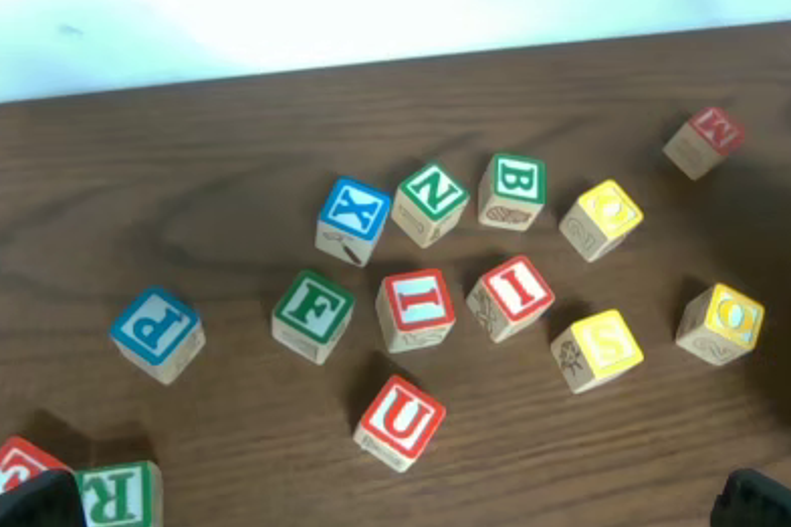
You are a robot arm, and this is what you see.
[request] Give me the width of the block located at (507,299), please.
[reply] around 39 millimeters
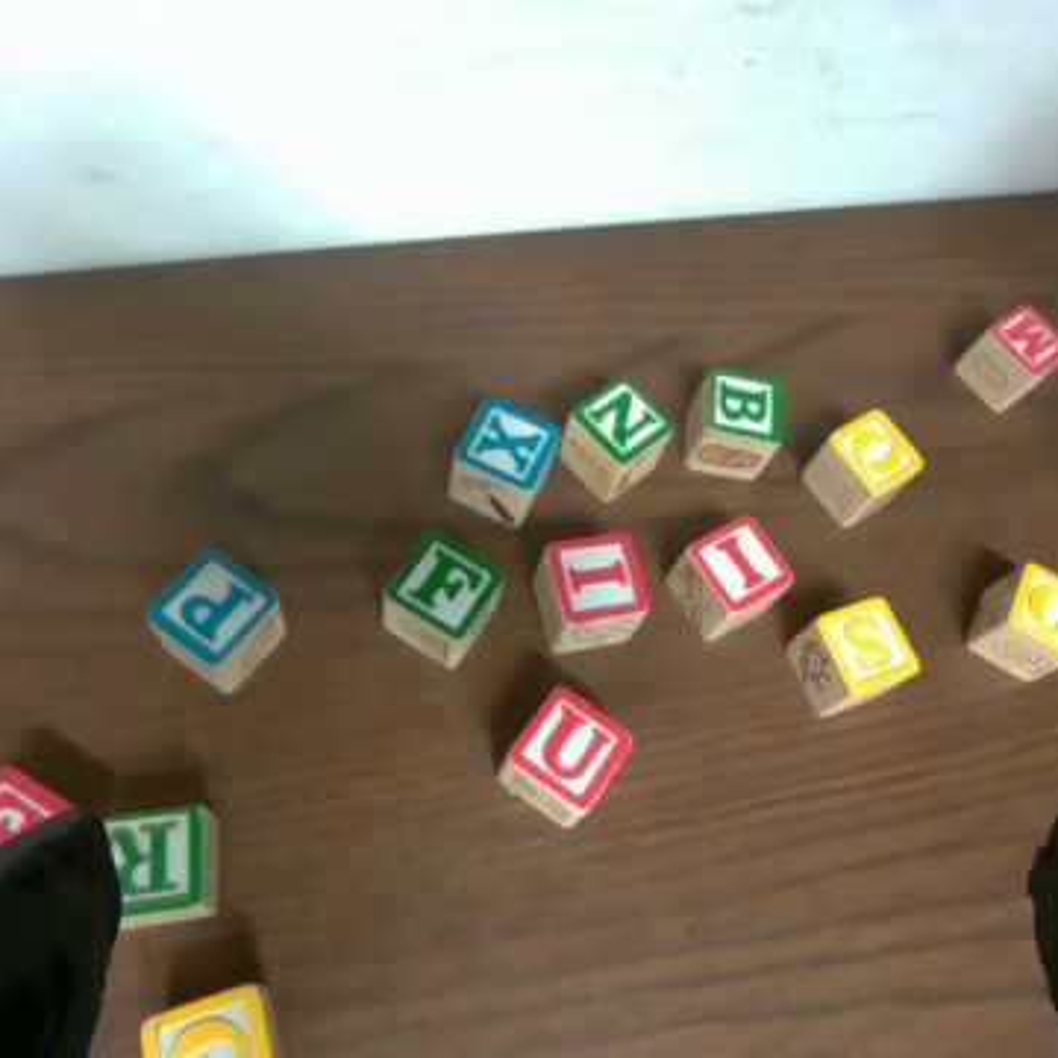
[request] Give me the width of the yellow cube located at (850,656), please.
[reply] around 39 millimeters
